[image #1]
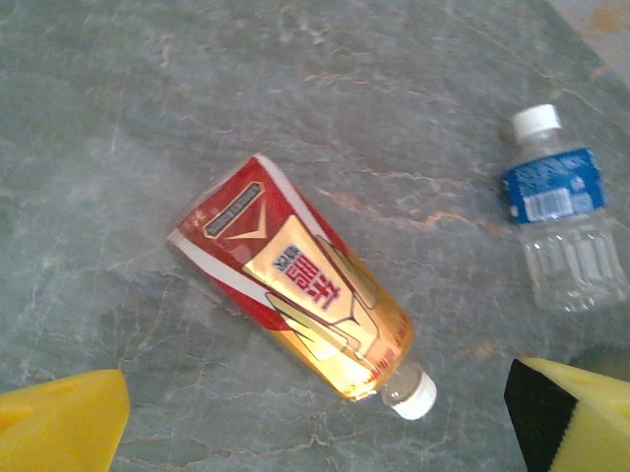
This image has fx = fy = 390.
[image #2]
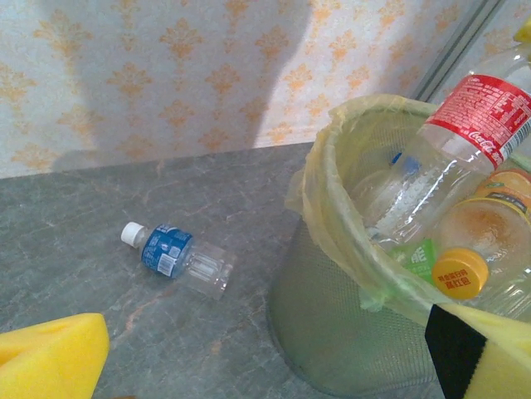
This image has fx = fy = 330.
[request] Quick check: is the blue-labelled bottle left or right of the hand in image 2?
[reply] left
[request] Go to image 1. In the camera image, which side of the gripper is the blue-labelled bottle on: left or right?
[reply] right
